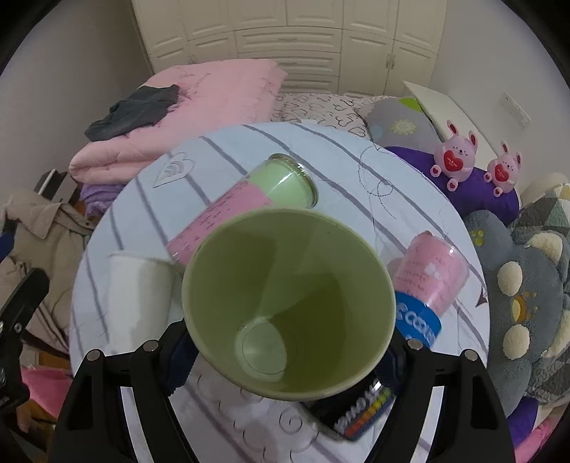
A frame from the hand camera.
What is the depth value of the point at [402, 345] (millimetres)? 71 mm.
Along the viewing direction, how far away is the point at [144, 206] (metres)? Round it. 0.26 m.
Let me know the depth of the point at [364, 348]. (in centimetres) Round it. 8 cm.
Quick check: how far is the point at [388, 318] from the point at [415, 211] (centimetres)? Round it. 20 cm.
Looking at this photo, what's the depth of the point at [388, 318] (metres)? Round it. 0.08 m.
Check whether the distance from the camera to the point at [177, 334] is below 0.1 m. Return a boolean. True
